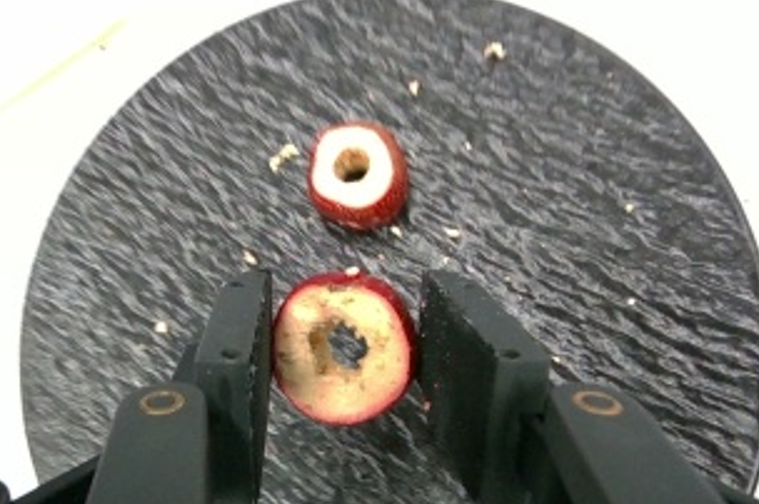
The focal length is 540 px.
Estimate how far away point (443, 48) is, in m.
0.164
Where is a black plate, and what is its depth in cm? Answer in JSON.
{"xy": [545, 140], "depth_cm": 15.2}
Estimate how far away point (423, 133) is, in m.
0.166
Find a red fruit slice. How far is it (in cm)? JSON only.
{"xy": [358, 170], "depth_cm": 16.1}
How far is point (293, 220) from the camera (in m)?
0.175
